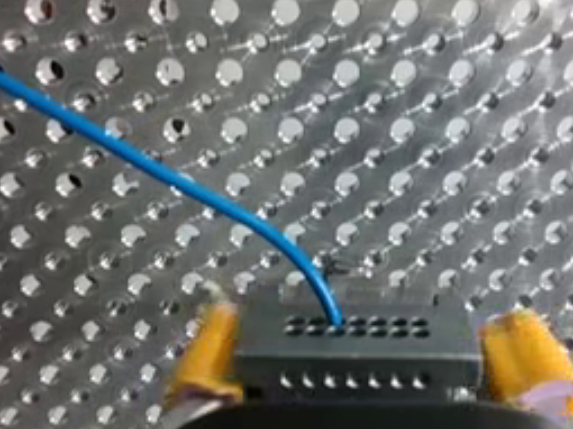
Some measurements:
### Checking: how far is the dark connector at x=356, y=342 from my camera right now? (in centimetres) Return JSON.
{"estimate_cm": 12.8}

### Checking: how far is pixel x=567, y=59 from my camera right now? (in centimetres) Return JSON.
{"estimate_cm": 22.6}

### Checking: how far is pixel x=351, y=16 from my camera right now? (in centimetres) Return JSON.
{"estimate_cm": 22.6}

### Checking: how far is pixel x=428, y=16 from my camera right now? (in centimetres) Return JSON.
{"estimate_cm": 22.5}

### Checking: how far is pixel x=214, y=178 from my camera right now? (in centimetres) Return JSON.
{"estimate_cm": 25.0}

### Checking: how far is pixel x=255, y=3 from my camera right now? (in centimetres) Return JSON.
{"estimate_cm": 22.8}

